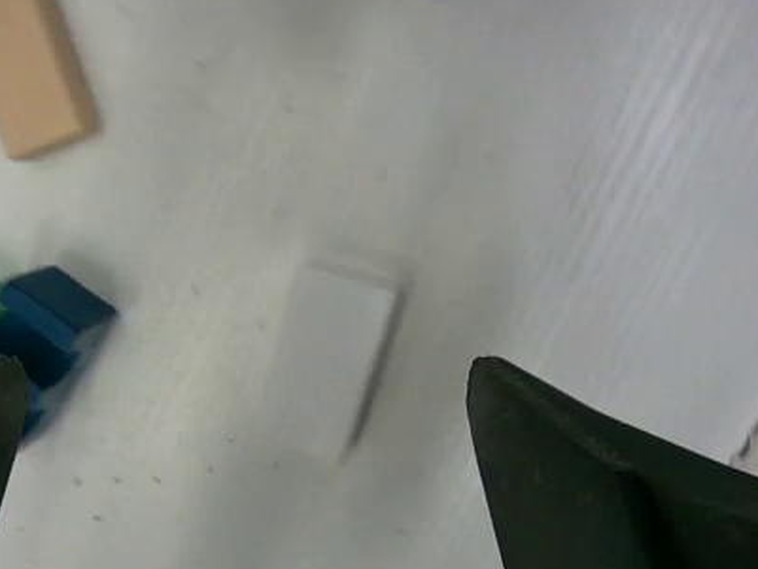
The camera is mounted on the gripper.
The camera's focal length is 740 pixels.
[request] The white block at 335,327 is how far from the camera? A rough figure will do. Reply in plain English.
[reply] The estimated depth of the white block at 335,327 from the camera is 10 inches.
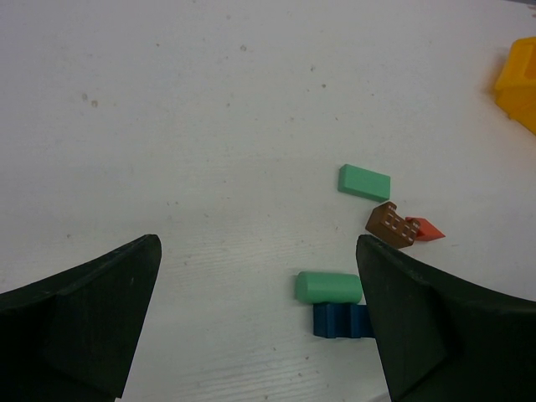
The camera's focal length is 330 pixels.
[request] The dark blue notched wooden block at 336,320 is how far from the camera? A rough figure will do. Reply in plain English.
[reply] The estimated depth of the dark blue notched wooden block at 336,320 from the camera is 12 inches.
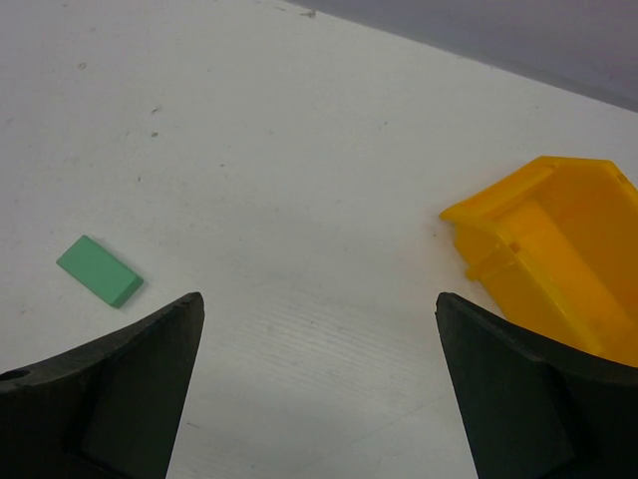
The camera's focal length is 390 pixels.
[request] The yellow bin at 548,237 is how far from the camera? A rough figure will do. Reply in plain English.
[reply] The estimated depth of the yellow bin at 548,237 from the camera is 14 inches.
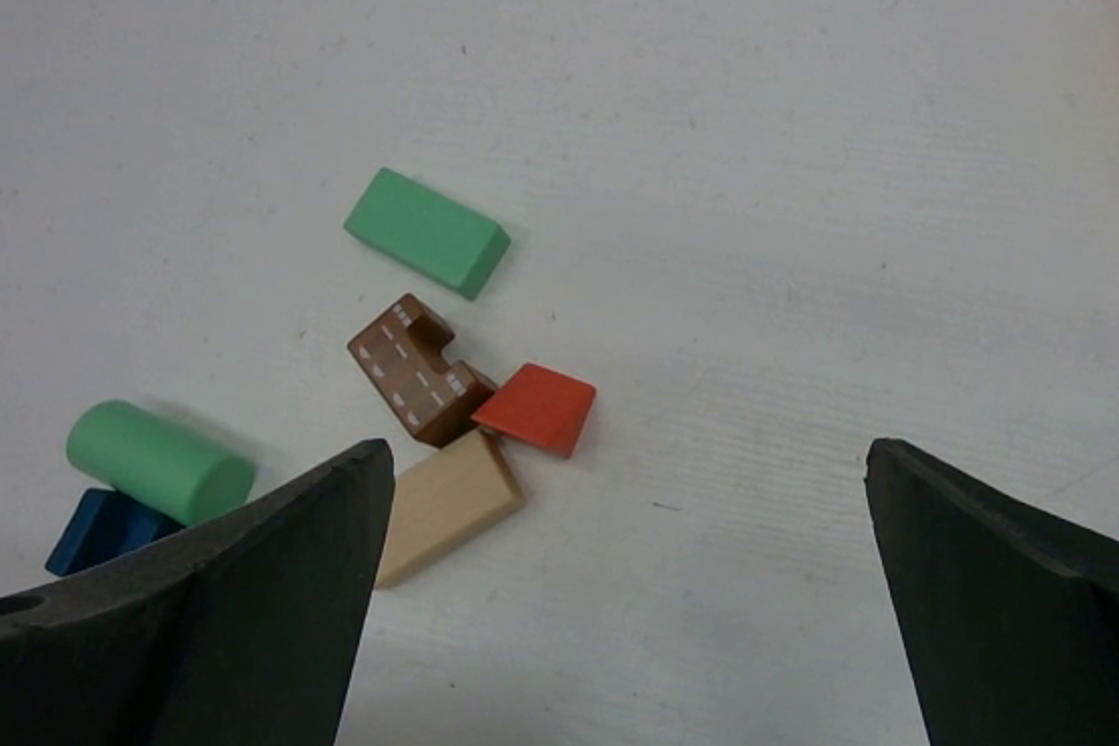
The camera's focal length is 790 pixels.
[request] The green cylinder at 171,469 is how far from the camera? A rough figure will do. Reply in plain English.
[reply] The estimated depth of the green cylinder at 171,469 from the camera is 10 inches.
